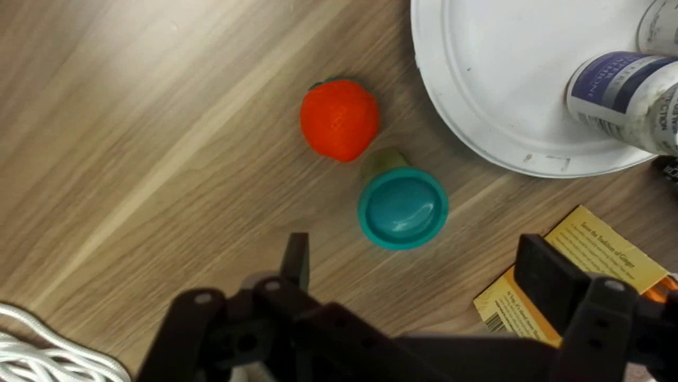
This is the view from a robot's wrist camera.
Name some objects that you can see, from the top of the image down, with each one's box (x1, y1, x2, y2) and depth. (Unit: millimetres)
1. white plate: [411, 0, 654, 178]; 238 mm
2. white supplement bottle: [566, 51, 678, 156]; 192 mm
3. teal cup: [358, 147, 449, 250]; 222 mm
4. yellow box: [474, 206, 678, 346]; 259 mm

